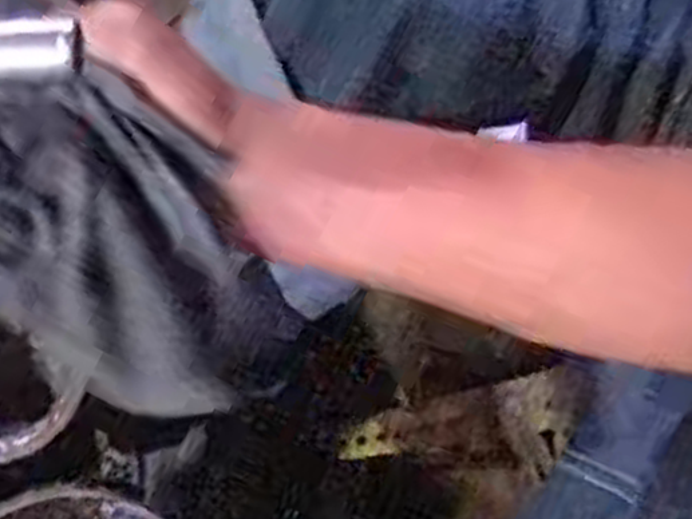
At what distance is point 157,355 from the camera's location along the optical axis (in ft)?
1.191

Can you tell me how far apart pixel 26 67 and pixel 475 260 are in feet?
0.659

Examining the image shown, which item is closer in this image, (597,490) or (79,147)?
(79,147)

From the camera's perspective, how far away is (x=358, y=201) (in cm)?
41.2

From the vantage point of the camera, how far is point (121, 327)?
361 mm

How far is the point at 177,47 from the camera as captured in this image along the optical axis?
1.234 feet

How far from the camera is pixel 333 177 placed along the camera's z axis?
0.408 metres

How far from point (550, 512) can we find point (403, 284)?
180 millimetres

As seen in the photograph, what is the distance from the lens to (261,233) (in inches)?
16.19

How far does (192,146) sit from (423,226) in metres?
0.100

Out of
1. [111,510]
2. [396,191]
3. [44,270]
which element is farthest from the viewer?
[111,510]

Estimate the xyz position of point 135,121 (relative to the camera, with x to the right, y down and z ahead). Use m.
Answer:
(-0.073, -0.048, 0.365)

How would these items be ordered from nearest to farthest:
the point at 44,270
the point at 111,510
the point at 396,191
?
the point at 44,270, the point at 396,191, the point at 111,510

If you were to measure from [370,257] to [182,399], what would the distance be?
0.320ft

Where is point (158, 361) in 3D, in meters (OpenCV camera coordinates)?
(-0.064, 0.035, 0.363)

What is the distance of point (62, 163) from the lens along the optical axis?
1.175 ft

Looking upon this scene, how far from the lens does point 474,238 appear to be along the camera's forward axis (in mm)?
423

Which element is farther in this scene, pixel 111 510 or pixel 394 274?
pixel 111 510

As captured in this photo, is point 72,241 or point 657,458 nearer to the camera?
point 72,241

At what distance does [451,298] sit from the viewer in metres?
0.433

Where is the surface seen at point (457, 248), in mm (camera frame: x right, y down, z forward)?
(43, -5, 424)

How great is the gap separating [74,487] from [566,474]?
23.9cm

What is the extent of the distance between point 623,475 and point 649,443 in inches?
0.80
